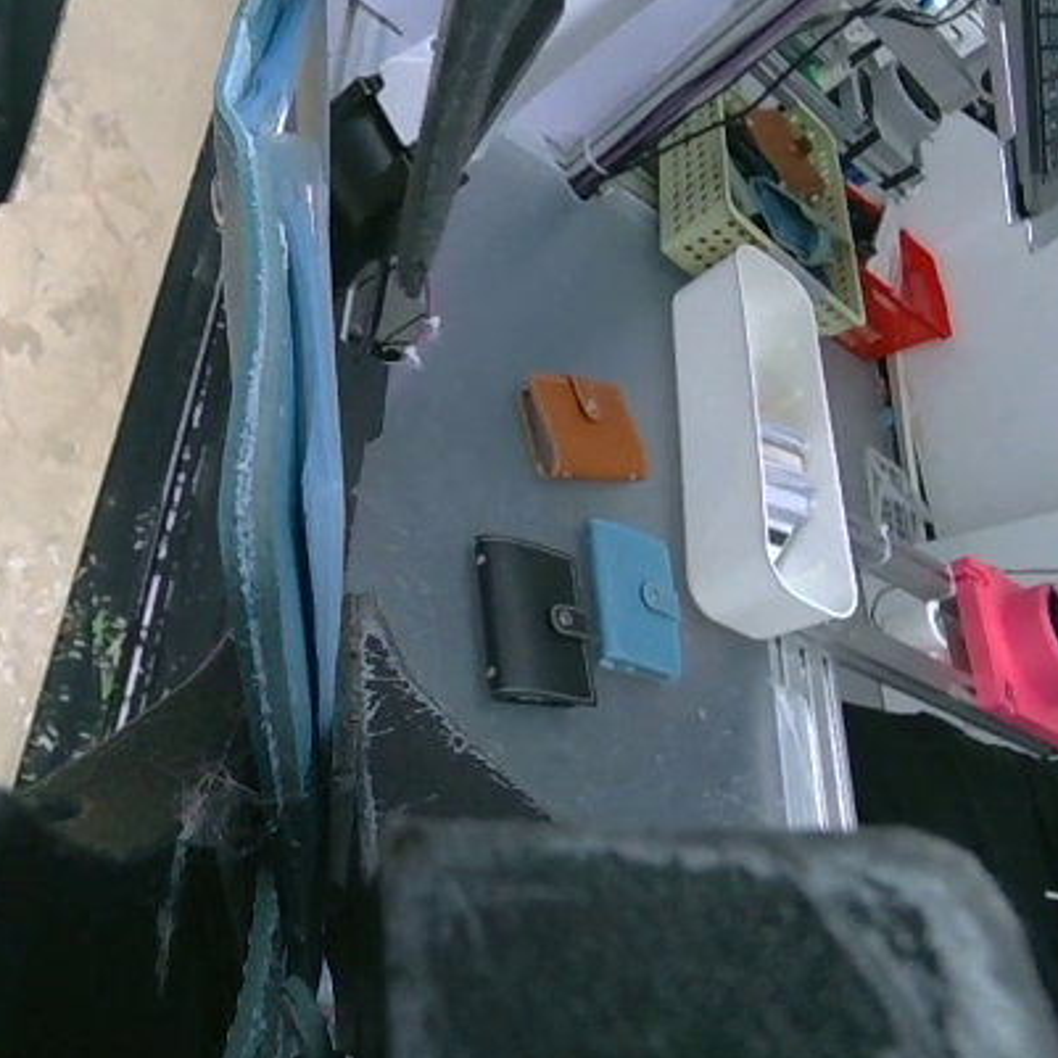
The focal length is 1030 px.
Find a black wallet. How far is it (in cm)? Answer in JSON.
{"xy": [536, 629], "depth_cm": 64.9}
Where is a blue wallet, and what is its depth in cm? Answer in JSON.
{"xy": [631, 576], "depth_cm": 72.6}
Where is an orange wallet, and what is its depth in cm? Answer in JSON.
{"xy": [579, 423], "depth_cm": 75.8}
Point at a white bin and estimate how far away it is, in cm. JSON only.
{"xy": [747, 352], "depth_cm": 82.7}
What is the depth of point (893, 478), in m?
2.861
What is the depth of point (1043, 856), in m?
0.952
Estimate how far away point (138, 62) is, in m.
0.687
